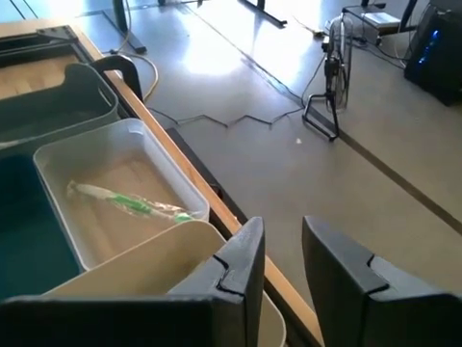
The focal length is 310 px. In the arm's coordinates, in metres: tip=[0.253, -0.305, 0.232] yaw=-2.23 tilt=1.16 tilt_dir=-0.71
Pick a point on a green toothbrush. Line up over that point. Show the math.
Green toothbrush: pixel (132, 201)
Spot straight below the gripper: below the picture
Error right in the picture ~ -0.136 m
Error up in the picture ~ 0.172 m
Picture right, in the arm's axes = (cos(yaw), sin(yaw)) = (cos(-2.23), sin(-2.23)) = (-0.612, -0.790)
Picture up, in the arm's axes = (-sin(yaw), cos(yaw)) = (0.790, -0.612)
Move = error right * picture right + error up * picture up = -0.136 * (-0.612, -0.790) + 0.172 * (0.790, -0.612) = (0.219, 0.002) m
Target = tip + move = (0.253, -0.305) + (0.219, 0.002) = (0.472, -0.303) m
Distance to move = sqrt(0.219**2 + 0.002**2) = 0.219 m
Already lined up (within 0.02 m)? 0.219 >= 0.02, so no
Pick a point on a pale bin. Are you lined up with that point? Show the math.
Pale bin: pixel (104, 231)
Spot straight below the gripper: below the picture
Error right in the picture ~ -0.163 m
Error up in the picture ~ 0.143 m
Picture right, in the arm's axes = (cos(yaw), sin(yaw)) = (cos(-2.23), sin(-2.23)) = (-0.612, -0.790)
Picture up, in the arm's axes = (-sin(yaw), cos(yaw)) = (0.790, -0.612)
Move = error right * picture right + error up * picture up = -0.163 * (-0.612, -0.790) + 0.143 * (0.790, -0.612) = (0.213, 0.041) m
Target = tip + move = (0.253, -0.305) + (0.213, 0.041) = (0.466, -0.264) m
Distance to move = sqrt(0.213**2 + 0.041**2) = 0.217 m
Lined up (within 0.02 m)? 0.217 >= 0.02, so no
